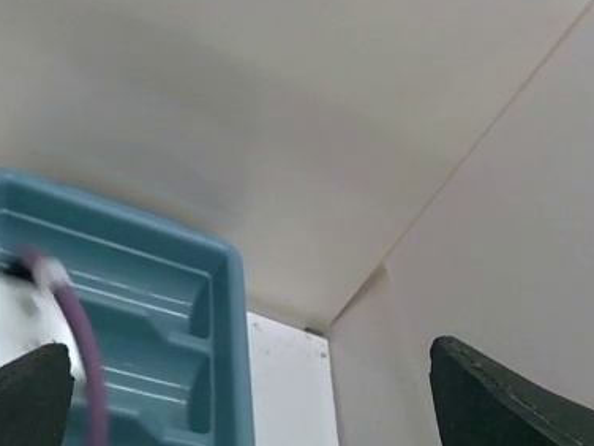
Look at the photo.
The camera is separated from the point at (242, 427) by 0.546 m.
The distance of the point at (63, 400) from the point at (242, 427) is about 0.431 m.
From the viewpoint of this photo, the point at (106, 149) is 0.675 m away.
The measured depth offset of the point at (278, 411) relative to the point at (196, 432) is 0.113 m.
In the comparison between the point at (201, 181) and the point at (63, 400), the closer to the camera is the point at (63, 400).
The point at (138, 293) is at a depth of 0.705 m.
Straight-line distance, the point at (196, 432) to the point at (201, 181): 0.276 m.
